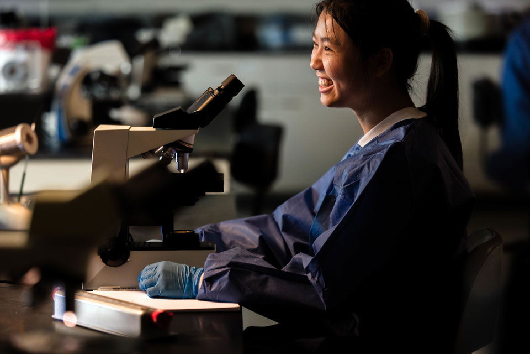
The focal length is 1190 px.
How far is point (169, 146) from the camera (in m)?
1.97
